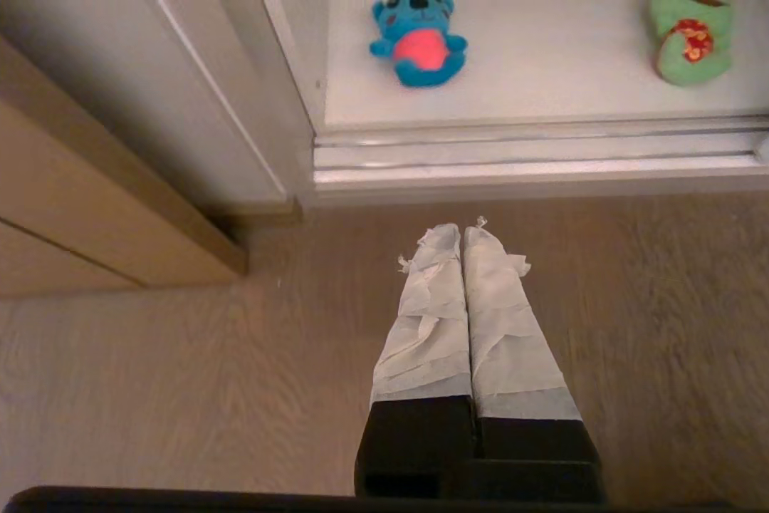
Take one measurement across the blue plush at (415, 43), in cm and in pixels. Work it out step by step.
True span ≈ 15.1 cm
Edge pixels: (371, 43), (467, 43)
Apparent span = 467 − 371 = 96 px
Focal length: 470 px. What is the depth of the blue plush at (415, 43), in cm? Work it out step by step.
Depth = focal length × true span ÷ apparent span = 470 × 15.1 ÷ 96 = 73.9 cm
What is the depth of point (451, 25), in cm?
78.9
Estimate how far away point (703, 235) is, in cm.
75.1
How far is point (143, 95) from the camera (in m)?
0.47
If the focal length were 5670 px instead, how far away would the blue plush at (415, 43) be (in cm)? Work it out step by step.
Depth = focal length × true span ÷ apparent span = 5670 × 15.1 ÷ 96 = 891.8 cm
